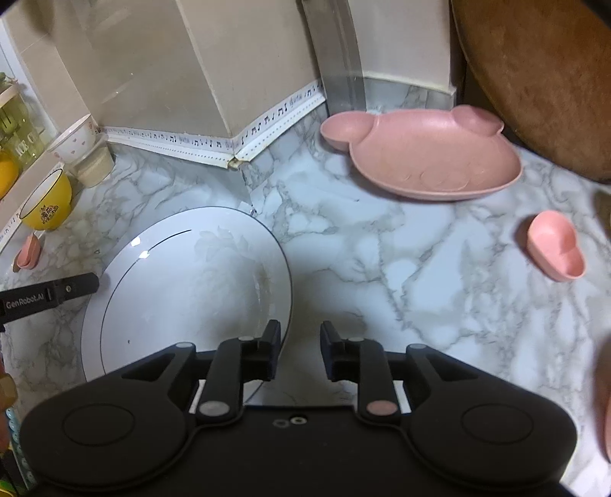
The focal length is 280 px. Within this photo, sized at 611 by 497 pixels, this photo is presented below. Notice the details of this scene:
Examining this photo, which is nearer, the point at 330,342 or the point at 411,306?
the point at 330,342

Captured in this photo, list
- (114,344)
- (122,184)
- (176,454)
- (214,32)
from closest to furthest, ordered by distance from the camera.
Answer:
(176,454), (214,32), (114,344), (122,184)

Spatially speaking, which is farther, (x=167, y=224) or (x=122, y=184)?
(x=122, y=184)

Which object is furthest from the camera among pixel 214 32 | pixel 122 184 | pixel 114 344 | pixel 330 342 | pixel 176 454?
pixel 122 184

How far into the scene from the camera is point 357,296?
8.38 inches

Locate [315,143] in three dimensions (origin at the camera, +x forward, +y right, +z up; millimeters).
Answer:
(328, 20, 142)

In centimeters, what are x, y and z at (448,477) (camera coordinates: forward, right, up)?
(3.4, 2.6, -3.8)

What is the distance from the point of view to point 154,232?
252mm

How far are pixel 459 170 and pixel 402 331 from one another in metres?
0.19

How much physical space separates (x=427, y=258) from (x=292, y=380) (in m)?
0.14

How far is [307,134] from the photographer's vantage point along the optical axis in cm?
31.2

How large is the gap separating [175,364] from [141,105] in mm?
352

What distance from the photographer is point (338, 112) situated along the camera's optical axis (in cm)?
32.3

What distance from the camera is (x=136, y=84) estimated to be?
9.86 inches

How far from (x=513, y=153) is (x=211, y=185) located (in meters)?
0.35

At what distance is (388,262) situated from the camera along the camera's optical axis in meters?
0.22

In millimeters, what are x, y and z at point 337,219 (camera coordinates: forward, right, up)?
(260, 35, 37)

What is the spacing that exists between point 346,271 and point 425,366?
0.507 feet

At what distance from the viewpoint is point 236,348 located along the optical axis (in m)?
0.09

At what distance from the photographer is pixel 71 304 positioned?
271 mm

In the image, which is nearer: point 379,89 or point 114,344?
point 114,344

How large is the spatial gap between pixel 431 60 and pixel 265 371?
381 mm

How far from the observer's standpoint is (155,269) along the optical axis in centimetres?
24.2
